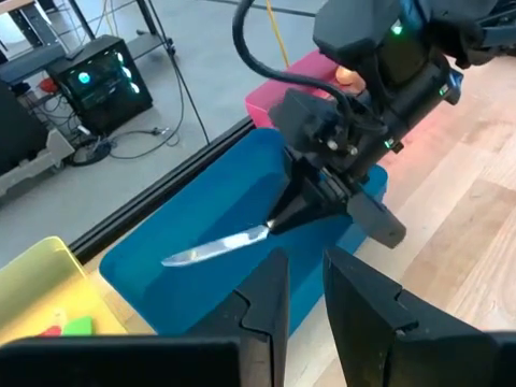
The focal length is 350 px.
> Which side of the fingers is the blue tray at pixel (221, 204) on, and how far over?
Looks like 7.0 centimeters to the left.
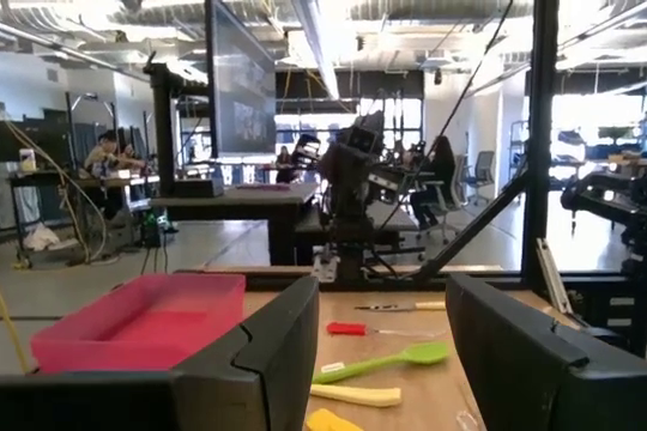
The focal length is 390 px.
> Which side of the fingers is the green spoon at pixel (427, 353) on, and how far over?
Looks like 10.0 centimeters to the right.
